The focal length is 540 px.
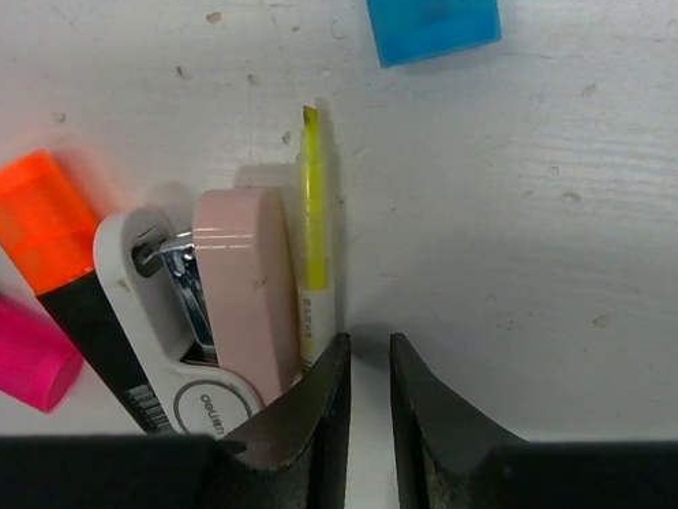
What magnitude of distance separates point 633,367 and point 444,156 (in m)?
0.08

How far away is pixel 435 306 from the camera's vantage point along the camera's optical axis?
144 mm

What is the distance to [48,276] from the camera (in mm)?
144

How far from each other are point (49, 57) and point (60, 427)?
0.394 feet

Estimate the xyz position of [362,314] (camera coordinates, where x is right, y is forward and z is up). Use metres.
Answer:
(0.007, 0.149, -0.017)

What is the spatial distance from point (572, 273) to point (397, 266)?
4.5 cm

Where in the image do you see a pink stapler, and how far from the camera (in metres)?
[223, 313], 0.129 metres

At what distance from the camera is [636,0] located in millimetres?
111

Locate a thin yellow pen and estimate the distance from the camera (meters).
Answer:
(311,231), 0.136 meters

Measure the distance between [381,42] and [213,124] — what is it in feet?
0.16

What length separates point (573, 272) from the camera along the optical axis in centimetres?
13.4

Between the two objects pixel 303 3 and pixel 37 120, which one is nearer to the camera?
pixel 303 3

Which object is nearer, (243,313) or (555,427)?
(243,313)

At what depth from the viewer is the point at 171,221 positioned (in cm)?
15.0

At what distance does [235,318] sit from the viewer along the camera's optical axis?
0.13 meters

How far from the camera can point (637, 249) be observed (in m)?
0.13

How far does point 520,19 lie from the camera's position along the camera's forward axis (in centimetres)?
11.6

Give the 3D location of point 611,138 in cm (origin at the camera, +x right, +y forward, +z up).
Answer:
(6.3, 12.1, 2.7)
